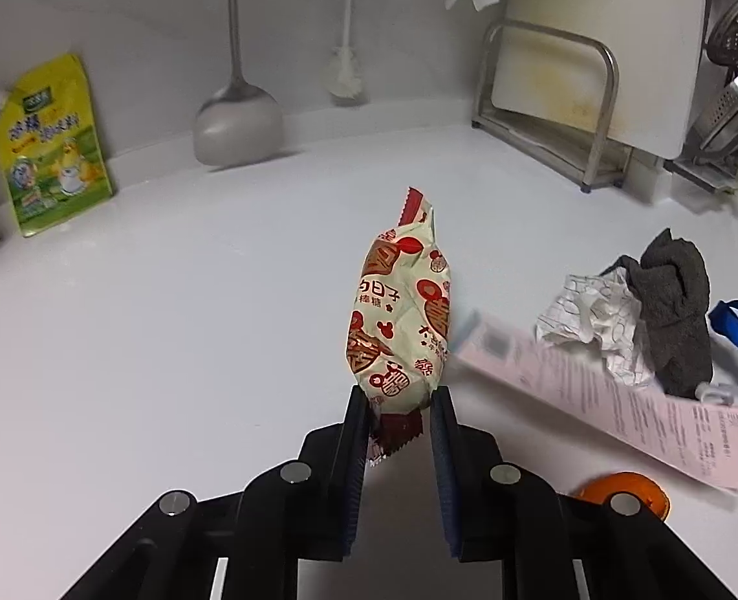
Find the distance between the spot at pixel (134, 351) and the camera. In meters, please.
0.21 meters
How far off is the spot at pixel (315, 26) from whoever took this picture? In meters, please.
0.37 meters
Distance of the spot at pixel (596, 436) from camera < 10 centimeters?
Nope
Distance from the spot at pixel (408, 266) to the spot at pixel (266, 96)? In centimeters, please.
29 centimeters
